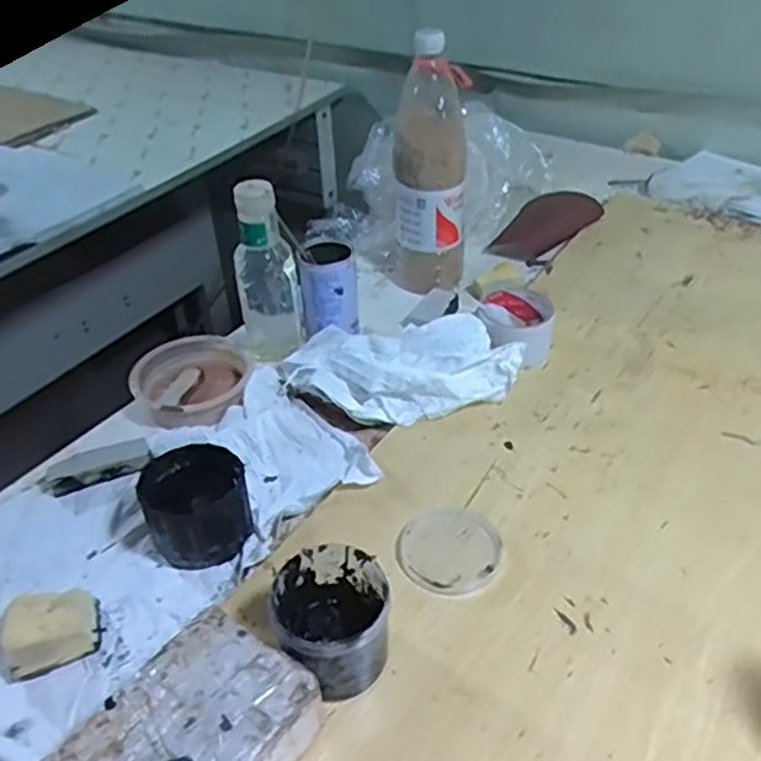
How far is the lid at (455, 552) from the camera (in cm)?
60.1
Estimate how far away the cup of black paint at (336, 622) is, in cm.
51.7
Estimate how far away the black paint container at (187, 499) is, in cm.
62.5
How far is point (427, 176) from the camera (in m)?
0.850
